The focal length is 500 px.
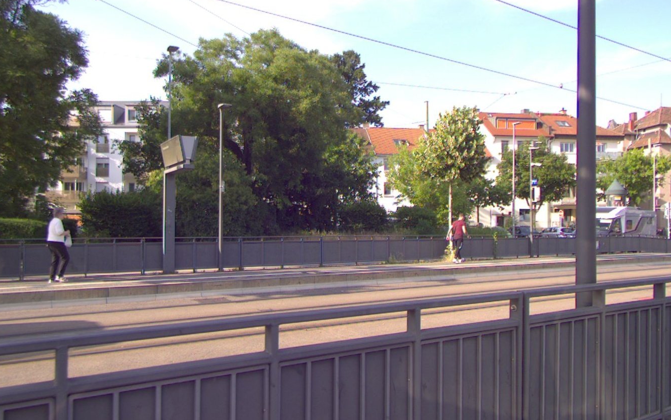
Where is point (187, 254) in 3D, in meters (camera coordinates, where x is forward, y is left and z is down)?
(13.54, 4.16, 1.20)

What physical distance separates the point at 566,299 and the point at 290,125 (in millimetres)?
17390

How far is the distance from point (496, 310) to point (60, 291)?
820 cm

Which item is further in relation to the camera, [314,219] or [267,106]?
[314,219]

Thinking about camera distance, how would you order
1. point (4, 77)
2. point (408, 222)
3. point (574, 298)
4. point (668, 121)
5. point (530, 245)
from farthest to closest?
1. point (668, 121)
2. point (408, 222)
3. point (530, 245)
4. point (4, 77)
5. point (574, 298)

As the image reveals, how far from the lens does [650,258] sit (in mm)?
22552

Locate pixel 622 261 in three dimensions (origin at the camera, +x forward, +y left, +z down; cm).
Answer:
(2092, -1134, 198)

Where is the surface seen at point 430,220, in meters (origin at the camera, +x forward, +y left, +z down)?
(33.04, -6.12, 0.64)

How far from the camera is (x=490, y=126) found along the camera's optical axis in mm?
67939

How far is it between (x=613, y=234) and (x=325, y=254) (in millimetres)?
17682

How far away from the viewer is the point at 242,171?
28332mm

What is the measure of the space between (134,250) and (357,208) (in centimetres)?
2040

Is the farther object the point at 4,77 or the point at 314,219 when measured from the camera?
the point at 314,219

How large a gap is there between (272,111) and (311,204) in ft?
28.1

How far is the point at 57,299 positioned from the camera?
906cm

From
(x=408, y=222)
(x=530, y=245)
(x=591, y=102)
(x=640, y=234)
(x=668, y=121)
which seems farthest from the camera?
(x=668, y=121)

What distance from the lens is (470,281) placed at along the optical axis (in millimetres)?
13685

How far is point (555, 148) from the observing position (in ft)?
228

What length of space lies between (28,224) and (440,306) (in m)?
16.6

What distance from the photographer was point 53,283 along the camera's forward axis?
941 centimetres

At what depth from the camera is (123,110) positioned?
59639mm

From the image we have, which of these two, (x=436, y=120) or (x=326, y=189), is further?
(x=326, y=189)

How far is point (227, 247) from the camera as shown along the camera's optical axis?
46.7ft
